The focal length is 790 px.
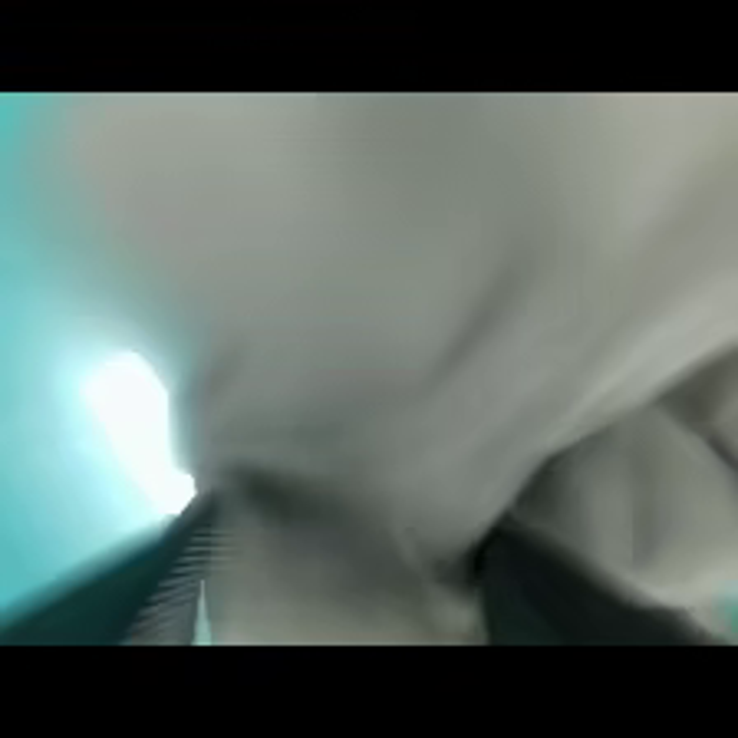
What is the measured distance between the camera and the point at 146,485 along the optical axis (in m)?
0.26

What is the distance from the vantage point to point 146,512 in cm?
26.3

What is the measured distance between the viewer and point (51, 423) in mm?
257

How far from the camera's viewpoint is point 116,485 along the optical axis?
10.30 inches

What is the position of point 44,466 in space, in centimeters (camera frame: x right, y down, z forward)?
(-9.8, 2.8, 25.9)

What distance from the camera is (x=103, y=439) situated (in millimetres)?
259

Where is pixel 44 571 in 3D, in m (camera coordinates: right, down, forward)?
(-0.100, 0.063, 0.263)

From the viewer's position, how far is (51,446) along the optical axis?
0.26 metres

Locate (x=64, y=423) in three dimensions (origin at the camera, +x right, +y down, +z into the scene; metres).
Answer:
(-0.091, 0.014, 0.257)

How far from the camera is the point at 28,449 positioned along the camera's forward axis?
0.847ft

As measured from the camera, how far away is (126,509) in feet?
0.86

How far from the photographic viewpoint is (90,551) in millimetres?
264
